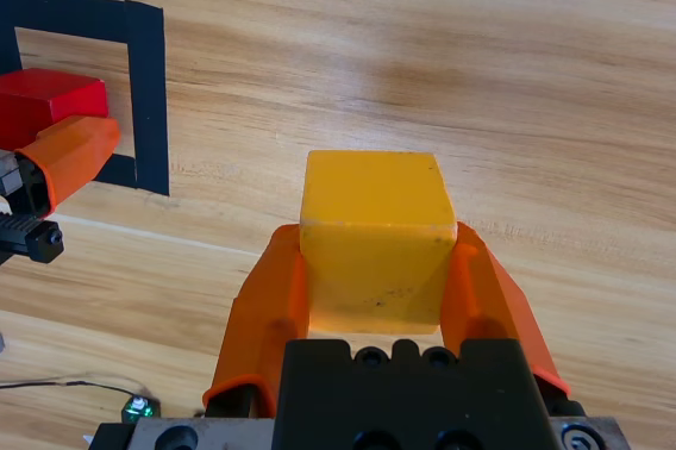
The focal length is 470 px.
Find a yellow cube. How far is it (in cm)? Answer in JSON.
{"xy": [377, 219], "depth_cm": 12.4}
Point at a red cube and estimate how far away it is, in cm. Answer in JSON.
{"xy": [17, 104], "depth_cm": 20.7}
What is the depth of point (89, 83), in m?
0.231
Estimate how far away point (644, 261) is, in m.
0.249
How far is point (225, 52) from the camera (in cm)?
23.0
